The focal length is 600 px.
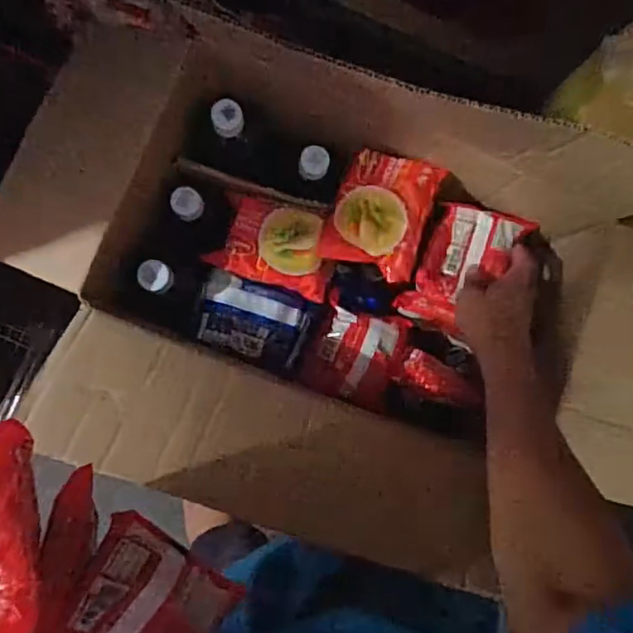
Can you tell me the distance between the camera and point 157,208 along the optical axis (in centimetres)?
62.1

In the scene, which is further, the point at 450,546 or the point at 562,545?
the point at 450,546

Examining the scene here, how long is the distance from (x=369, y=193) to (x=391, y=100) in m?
0.09

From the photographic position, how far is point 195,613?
1.222 feet

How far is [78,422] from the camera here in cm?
45.3

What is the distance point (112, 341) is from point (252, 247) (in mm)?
176

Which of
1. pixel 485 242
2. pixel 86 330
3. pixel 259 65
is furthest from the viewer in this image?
pixel 485 242

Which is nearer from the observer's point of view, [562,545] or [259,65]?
[562,545]

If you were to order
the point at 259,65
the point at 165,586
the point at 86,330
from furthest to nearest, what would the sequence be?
the point at 259,65 → the point at 86,330 → the point at 165,586

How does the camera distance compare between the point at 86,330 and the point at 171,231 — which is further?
the point at 171,231

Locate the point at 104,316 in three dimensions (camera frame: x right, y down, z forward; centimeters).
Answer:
(-18.2, 0.0, 51.4)

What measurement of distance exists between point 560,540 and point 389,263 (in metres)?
0.31

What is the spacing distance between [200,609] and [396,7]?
0.53m

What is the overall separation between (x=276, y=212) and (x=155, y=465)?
0.29m

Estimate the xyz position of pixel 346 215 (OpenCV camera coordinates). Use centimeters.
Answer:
(3.1, -10.5, 61.6)

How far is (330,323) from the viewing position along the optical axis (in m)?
0.65

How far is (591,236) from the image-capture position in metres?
0.57

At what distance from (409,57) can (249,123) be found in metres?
0.17

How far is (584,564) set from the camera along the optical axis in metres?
0.37

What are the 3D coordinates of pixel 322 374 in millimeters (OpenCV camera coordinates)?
(7, 62, 643)

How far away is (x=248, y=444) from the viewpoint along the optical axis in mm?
477

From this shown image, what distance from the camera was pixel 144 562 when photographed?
1.186ft

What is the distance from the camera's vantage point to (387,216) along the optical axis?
614 mm
